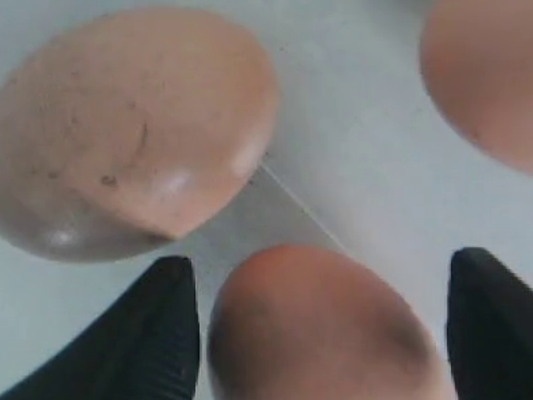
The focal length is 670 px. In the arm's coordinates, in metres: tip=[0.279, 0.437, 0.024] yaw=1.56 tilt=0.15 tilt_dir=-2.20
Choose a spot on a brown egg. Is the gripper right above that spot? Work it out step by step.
Brown egg: at (331, 377)
Going straight down, the gripper lands at: (321, 305)
Error right in the image ~ 0.003 m
Error up in the image ~ -0.005 m
Image right, in the arm's axes = (cos(yaw), sin(yaw)) = (cos(1.56), sin(1.56)) = (0.011, 1.000)
Image up, in the arm's axes = (-sin(yaw), cos(yaw)) = (-1.000, 0.011)
Move = error right * image right + error up * image up = 0.003 * (0.011, 1.000) + (-0.005) * (-1.000, 0.011) = (0.005, 0.003) m
New position = tip + move = (0.279, 0.437) + (0.005, 0.003) = (0.284, 0.440) m
Length of the move = sqrt(0.005**2 + 0.003**2) = 0.006 m
Lined up (within 0.02 m)? 0.006 < 0.02, so yes
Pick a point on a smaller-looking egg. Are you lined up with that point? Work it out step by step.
Smaller-looking egg: at (133, 124)
Going straight down, the gripper lands at: (321, 305)
Error right in the image ~ -0.031 m
Error up in the image ~ 0.033 m
Image right, in the arm's axes = (cos(yaw), sin(yaw)) = (cos(1.56), sin(1.56)) = (0.011, 1.000)
Image up, in the arm's axes = (-sin(yaw), cos(yaw)) = (-1.000, 0.011)
Move = error right * image right + error up * image up = -0.031 * (0.011, 1.000) + 0.033 * (-1.000, 0.011) = (-0.033, -0.031) m
New position = tip + move = (0.279, 0.437) + (-0.033, -0.031) = (0.246, 0.406) m
Length of the move = sqrt((-0.033)**2 + (-0.031)**2) = 0.045 m
Lined up (within 0.02 m)? 0.045 >= 0.02, so no
